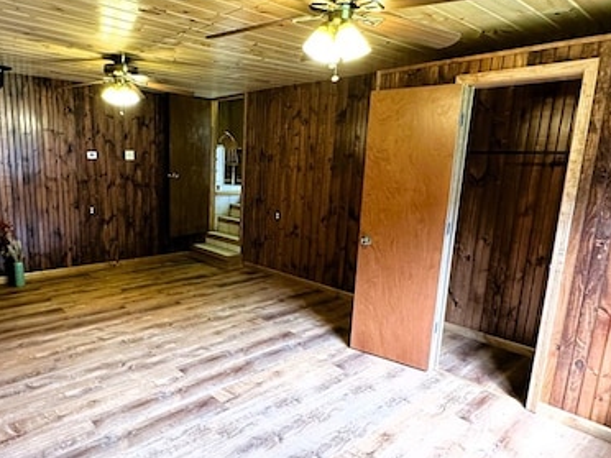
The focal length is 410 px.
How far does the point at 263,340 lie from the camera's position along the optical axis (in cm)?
357

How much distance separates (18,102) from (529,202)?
17.7 feet

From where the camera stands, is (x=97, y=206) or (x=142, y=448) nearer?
(x=142, y=448)

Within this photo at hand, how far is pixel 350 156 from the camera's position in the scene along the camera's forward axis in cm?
488

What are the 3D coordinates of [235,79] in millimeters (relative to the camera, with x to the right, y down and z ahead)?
(-873, -1764, 4880)

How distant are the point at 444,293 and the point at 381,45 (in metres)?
2.02

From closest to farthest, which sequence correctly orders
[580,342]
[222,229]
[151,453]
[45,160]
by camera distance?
[151,453] → [580,342] → [45,160] → [222,229]

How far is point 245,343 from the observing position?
3464 mm

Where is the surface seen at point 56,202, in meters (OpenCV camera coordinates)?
(-3.28, -0.35, 4.91)

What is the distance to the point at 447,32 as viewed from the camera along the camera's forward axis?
2713 millimetres

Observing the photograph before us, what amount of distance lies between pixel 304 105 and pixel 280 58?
1374 mm

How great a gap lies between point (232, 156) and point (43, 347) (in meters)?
6.65

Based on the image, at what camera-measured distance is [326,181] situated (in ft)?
16.8

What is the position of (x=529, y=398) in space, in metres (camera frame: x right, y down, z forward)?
(1.40, 1.11, 2.99)

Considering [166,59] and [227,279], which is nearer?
[166,59]

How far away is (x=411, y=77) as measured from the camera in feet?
10.7

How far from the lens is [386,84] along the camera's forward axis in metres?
3.37

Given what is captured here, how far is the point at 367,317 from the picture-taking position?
3537mm

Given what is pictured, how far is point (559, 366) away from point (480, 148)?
1906mm

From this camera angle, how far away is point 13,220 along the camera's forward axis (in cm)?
454

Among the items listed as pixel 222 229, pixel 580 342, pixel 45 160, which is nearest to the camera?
pixel 580 342

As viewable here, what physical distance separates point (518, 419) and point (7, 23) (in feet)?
14.2
